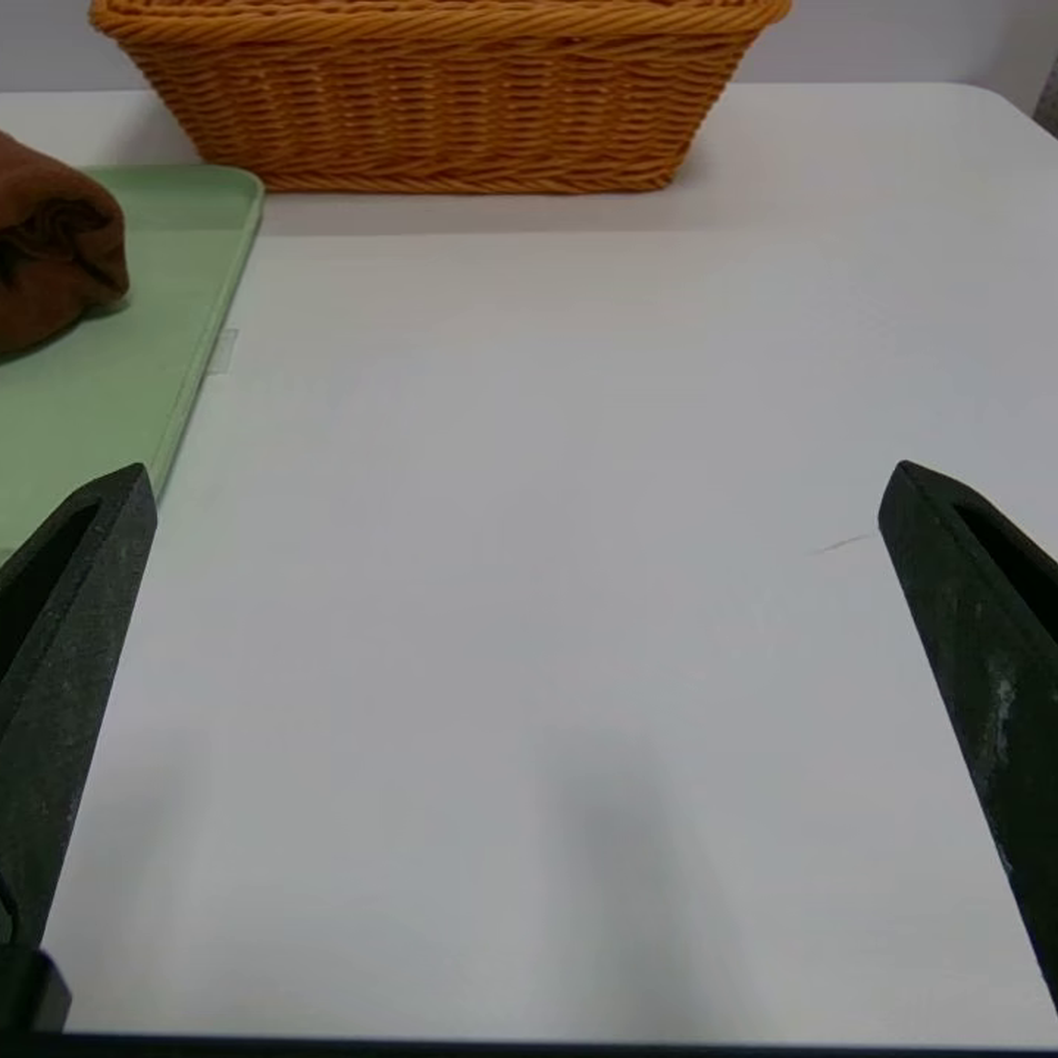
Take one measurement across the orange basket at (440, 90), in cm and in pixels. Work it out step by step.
Real size ≈ 24.0 cm
Edges: (159, 97), (719, 97)
Apparent size = 719 − 159 = 560 px
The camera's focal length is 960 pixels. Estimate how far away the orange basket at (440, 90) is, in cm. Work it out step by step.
Depth = focal length × real size ÷ apparent size = 960 × 24.0 ÷ 560 = 41.1 cm
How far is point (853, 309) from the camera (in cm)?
36.0
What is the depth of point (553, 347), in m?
0.344
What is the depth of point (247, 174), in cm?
44.0
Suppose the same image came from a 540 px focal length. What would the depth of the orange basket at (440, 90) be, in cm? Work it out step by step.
Depth = focal length × real size ÷ apparent size = 540 × 24.0 ÷ 560 = 23.1 cm
